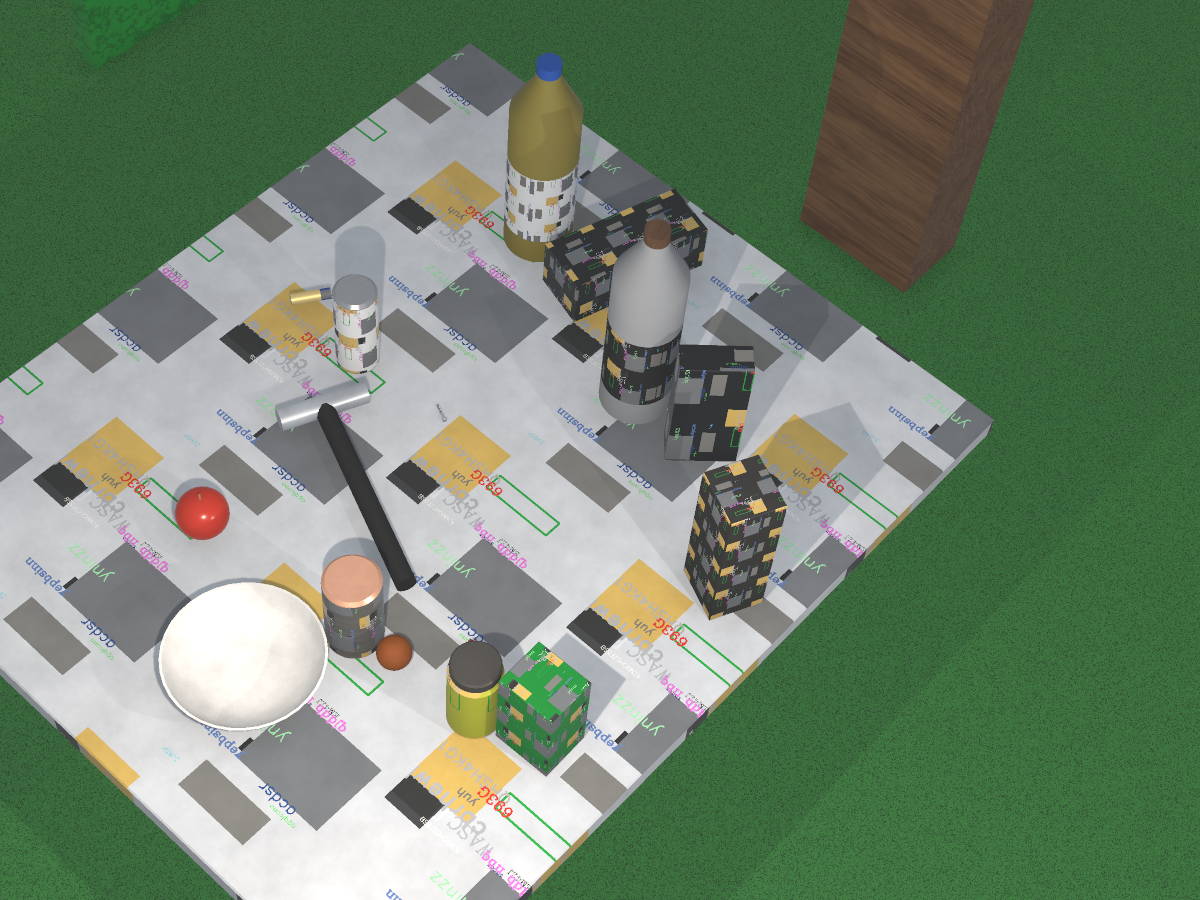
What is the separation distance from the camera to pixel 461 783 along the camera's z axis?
2.23 metres

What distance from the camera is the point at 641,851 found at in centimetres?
319.5

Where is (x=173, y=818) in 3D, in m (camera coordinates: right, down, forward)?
(-0.448, 0.387, 2.190)

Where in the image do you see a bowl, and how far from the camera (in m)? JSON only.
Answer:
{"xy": [243, 656], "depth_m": 2.297}

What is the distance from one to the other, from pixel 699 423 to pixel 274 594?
525mm

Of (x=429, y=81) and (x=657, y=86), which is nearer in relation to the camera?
(x=429, y=81)

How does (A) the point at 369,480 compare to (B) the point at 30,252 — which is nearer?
(A) the point at 369,480

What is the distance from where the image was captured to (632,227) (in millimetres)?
2588

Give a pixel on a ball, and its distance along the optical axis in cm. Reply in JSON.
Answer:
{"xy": [394, 652], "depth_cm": 227.5}

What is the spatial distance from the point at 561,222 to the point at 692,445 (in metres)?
0.34

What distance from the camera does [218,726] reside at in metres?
2.20

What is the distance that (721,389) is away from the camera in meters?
2.37

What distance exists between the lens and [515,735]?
2.23m

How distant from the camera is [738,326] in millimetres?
2605

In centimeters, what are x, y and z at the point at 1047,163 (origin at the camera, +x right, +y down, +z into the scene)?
(86.8, -55.6, 404.8)

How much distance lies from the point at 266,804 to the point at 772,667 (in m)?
1.34

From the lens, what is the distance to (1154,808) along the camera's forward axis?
10.809ft

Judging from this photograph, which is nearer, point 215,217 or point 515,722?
point 515,722

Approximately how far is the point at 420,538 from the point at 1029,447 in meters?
1.59
